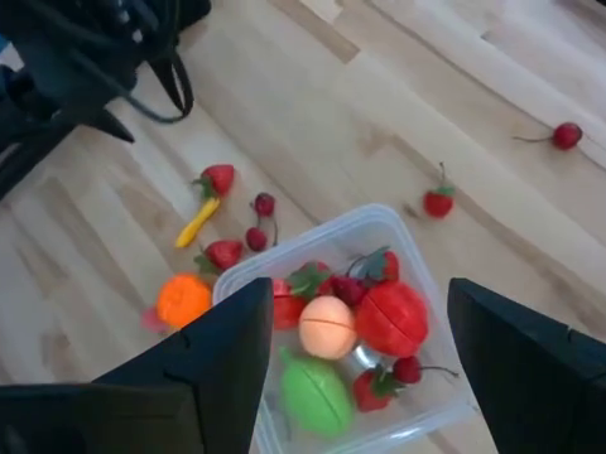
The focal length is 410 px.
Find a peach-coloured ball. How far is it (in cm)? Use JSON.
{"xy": [327, 332], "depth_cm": 32.6}
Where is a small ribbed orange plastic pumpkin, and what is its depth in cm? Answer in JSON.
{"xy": [184, 298], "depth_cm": 37.9}
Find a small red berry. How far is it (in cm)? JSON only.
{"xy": [254, 235], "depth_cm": 40.3}
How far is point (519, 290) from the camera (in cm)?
35.4
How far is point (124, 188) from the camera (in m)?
0.469
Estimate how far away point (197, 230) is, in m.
0.429
